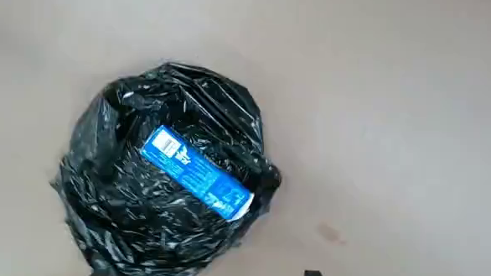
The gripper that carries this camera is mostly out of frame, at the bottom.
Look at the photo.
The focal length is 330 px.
- The black bag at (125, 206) or the blue cookie pack — which is the hand nearer to?
- The blue cookie pack.
